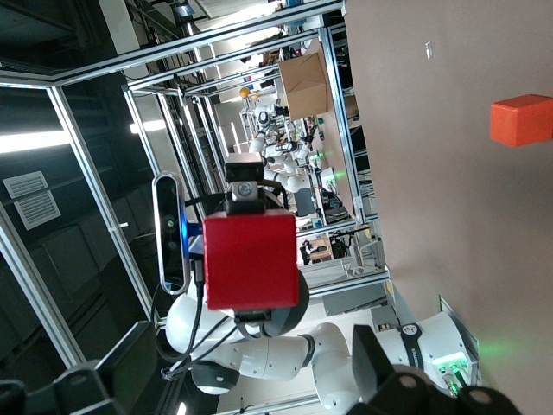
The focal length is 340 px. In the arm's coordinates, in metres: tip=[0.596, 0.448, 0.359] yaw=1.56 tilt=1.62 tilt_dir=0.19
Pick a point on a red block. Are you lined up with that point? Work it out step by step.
Red block: pixel (251, 260)
Where the gripper would land, going straight down: right of the image
Offset right in the image ≈ -0.001 m
Offset up in the image ≈ -0.076 m
Image right, in the arm's axes = (cos(yaw), sin(yaw)) = (cos(1.56), sin(1.56)) = (0.011, 1.000)
Image up, in the arm's axes = (-sin(yaw), cos(yaw)) = (-1.000, 0.011)
Move = offset right · image right + offset up · image up = -0.001 · (0.011, 1.000) + (-0.076) · (-1.000, 0.011) = (0.076, -0.002) m
Target = tip + move = (0.596, 0.448) + (0.076, -0.002) = (0.672, 0.446) m
Length of the move = √(0.076² + (-0.002)²) = 0.076 m
Lined up (within 0.02 m)? 0.076 ≥ 0.02, so no
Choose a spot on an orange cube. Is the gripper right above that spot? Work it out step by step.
Orange cube: pixel (523, 119)
Where the gripper would land, going straight down: right of the image
Offset right in the image ≈ -0.005 m
Offset up in the image ≈ -0.272 m
Image right, in the arm's axes = (cos(yaw), sin(yaw)) = (cos(1.56), sin(1.56)) = (0.011, 1.000)
Image up, in the arm's axes = (-sin(yaw), cos(yaw)) = (-1.000, 0.011)
Move = offset right · image right + offset up · image up = -0.005 · (0.011, 1.000) + (-0.272) · (-1.000, 0.011) = (0.272, -0.008) m
Target = tip + move = (0.596, 0.448) + (0.272, -0.008) = (0.868, 0.440) m
Length of the move = √(0.272² + (-0.008)²) = 0.272 m
Lined up (within 0.02 m)? 0.272 ≥ 0.02, so no
